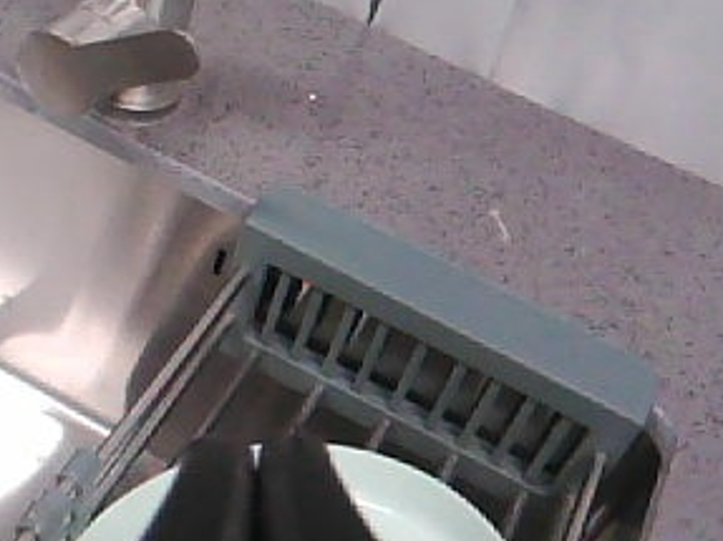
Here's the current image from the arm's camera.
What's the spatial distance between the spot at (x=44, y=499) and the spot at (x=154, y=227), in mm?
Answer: roughly 178 millimetres
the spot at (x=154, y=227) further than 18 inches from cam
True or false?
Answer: true
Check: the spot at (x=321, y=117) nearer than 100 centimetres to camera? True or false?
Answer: true
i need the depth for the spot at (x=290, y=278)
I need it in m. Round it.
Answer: About 0.57 metres.
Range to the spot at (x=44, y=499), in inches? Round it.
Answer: Somewhere near 18 inches.
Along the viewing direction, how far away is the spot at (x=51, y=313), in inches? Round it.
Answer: That's 26 inches.
